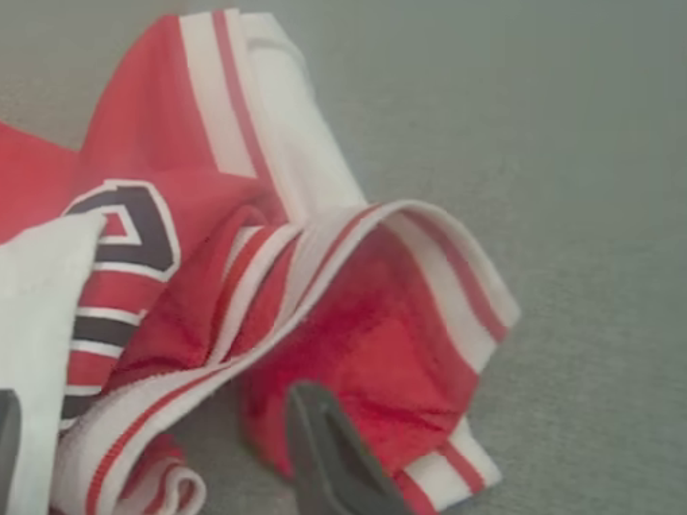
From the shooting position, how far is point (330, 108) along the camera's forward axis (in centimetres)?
27.9

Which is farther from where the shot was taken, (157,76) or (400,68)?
(400,68)

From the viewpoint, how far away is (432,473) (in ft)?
0.513

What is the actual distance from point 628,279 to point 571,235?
2.1 cm

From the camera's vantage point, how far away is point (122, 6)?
0.369 meters

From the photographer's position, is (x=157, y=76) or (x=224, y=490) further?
(x=157, y=76)

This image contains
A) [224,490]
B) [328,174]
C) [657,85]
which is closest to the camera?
[224,490]

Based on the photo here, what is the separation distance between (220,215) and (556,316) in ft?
0.330

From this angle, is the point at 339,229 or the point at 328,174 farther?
the point at 328,174

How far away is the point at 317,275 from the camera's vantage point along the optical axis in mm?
139

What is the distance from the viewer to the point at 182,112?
7.47 inches

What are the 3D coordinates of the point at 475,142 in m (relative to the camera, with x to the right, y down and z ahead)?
(0.045, -0.041, 0.264)

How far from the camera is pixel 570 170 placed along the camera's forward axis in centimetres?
25.3

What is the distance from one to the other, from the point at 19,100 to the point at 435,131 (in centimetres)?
18.0

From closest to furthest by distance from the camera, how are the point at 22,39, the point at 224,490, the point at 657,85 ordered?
the point at 224,490, the point at 657,85, the point at 22,39

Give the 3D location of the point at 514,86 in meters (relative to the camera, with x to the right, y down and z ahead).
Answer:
(0.064, -0.067, 0.295)

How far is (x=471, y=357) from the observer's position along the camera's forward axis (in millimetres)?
160

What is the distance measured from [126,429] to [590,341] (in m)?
0.132

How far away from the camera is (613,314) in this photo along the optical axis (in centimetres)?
20.6

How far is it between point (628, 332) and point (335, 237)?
0.098 metres

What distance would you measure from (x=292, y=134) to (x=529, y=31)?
18.0cm

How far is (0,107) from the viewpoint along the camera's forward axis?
27.8 centimetres

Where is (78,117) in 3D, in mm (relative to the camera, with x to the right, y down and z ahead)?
(-110, -61, 271)
